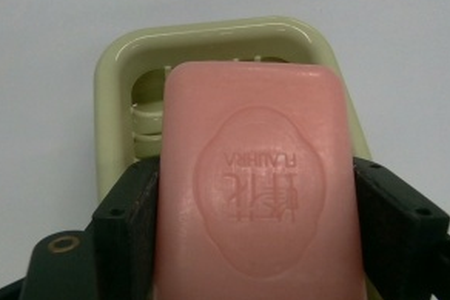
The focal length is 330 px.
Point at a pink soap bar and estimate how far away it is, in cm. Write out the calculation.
Pixel: (259, 276)
Edges: (159, 203), (355, 203)
Apparent size = 355 - 159 = 196 px
True size ~ 4.4 cm
Depth = focal length * true size / apparent size = 330 * 4.4 / 196 = 7.4 cm
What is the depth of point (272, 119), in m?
0.08
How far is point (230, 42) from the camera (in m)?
0.12
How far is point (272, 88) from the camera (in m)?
0.08
